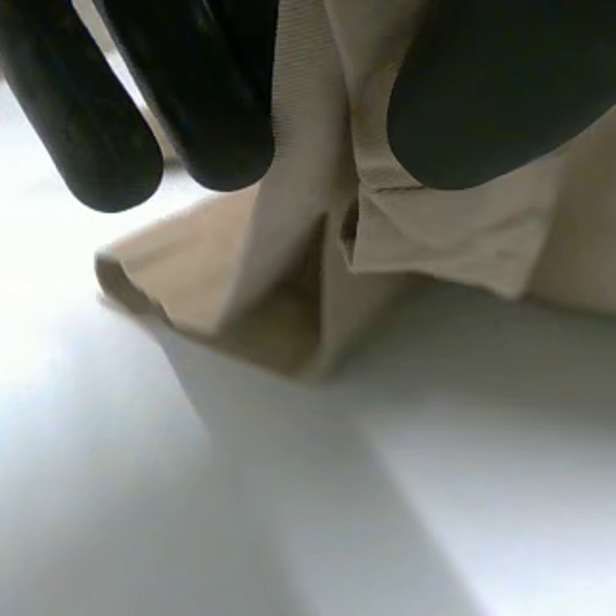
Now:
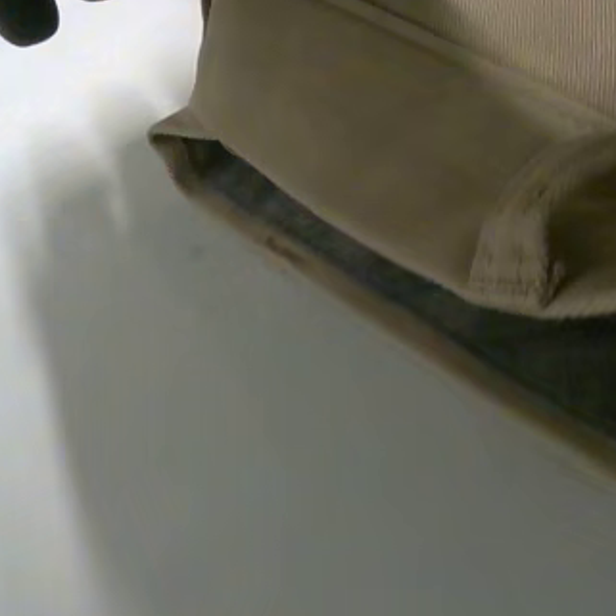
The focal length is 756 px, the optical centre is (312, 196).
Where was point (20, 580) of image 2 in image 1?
out of view
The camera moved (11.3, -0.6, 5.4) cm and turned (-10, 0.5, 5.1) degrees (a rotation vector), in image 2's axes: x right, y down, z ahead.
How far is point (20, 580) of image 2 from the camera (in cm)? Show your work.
In image 1: out of view, so can't triangulate
Depth by eye ≈ 20.5 cm
